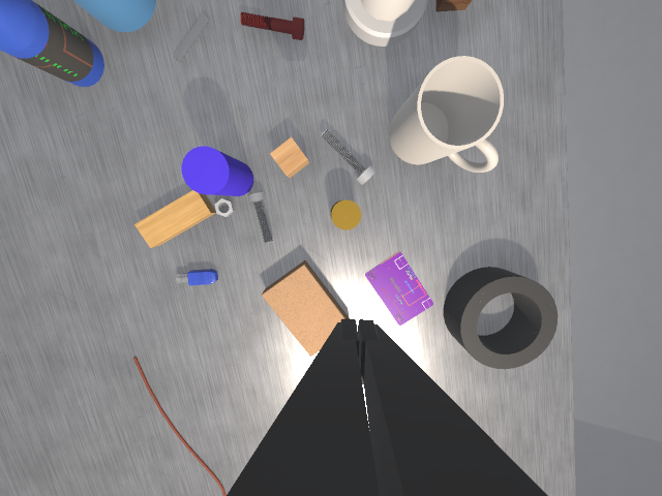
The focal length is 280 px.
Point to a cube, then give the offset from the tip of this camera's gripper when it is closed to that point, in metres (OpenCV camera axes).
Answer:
(290, 157), offset (-0.057, -0.143, 0.170)

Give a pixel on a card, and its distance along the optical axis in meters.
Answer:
[399, 288], 0.365 meters

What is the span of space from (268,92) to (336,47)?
0.092 metres

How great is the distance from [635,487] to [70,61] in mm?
2266

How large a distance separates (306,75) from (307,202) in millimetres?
142

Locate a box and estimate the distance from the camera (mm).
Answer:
(304, 306), 338 mm

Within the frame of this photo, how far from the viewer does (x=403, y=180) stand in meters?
0.343

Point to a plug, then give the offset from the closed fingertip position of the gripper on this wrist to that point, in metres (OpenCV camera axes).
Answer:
(198, 277), offset (-0.174, -0.008, 0.205)

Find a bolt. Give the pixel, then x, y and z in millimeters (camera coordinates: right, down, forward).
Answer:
[261, 214], at (-82, -40, 333)

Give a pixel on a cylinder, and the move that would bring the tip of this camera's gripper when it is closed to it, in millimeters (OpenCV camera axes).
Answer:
(345,214), offset (4, -80, 168)

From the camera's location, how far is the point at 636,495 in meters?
1.265

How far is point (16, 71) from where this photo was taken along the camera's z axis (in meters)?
0.313

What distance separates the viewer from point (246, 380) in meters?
0.382

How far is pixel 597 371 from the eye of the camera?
1.158m

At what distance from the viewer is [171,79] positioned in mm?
319

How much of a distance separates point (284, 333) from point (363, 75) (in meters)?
0.328

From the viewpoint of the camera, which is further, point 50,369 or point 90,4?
point 50,369

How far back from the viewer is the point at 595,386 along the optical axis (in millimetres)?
1170

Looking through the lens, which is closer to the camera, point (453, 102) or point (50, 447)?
point (453, 102)

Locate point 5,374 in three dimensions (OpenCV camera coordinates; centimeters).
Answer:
(-42.8, 16.7, 37.2)

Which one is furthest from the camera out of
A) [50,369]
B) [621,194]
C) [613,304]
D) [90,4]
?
[613,304]

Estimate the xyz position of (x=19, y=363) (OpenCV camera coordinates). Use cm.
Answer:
(-40.8, 15.1, 36.9)

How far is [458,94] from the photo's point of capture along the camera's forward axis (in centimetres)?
28.2
